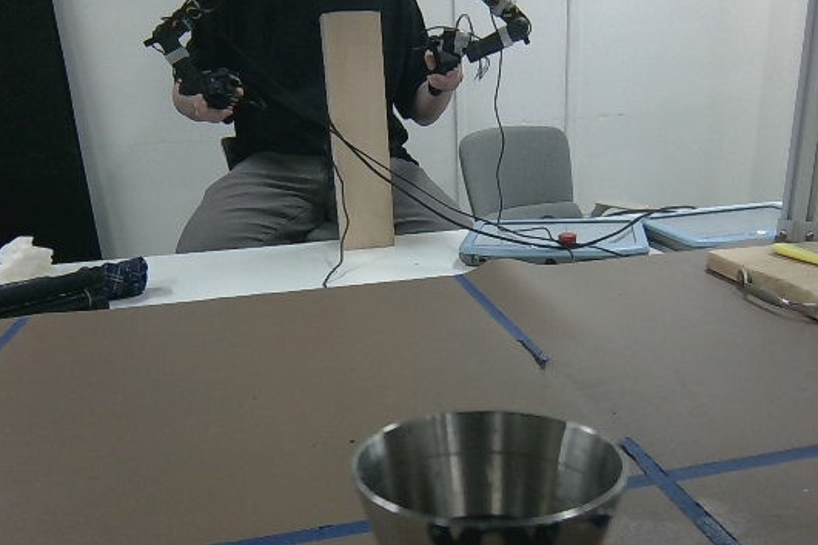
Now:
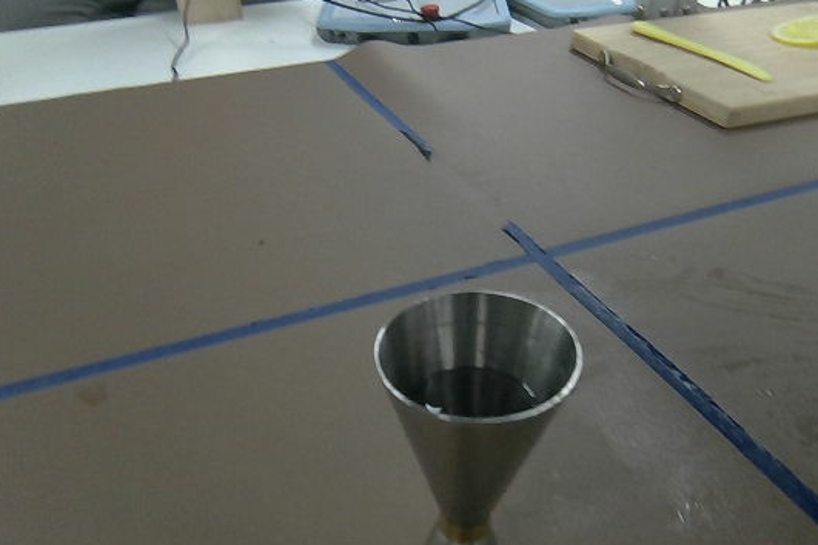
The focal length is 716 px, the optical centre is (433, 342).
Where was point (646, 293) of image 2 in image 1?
[795, 533]
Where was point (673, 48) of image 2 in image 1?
out of view
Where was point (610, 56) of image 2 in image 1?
[749, 275]
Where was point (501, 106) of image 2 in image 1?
[627, 320]
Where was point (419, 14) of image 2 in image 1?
[557, 242]
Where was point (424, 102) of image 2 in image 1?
[546, 314]
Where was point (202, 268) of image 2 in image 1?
[285, 464]
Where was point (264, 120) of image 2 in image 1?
[383, 325]
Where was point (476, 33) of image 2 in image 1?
[612, 258]
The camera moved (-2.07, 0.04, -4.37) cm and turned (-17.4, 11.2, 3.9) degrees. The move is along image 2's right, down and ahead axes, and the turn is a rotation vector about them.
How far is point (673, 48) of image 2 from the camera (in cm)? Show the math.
In image 1: out of view, so can't triangulate
Depth by eye ≈ 65.9 cm
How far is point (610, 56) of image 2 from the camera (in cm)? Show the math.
In image 1: (749, 275)
Lens distortion: small
With the camera's turn undone = (749, 275) rotated by (17.4, -11.2, -3.9) degrees = (598, 36)
Parallax in y = 36 − 56 = -20 px
Pixels from centre = 36 − 342 = -306 px
Depth = (focal length × move down − pixels from centre × move ahead) ÷ parallax = (716 × 0.04 − (-306) × (-4.37)) ÷ (-20) = (28.64 − 1337.22) ÷ (-20) = -1308.58 ÷ (-20) = 65.4 cm
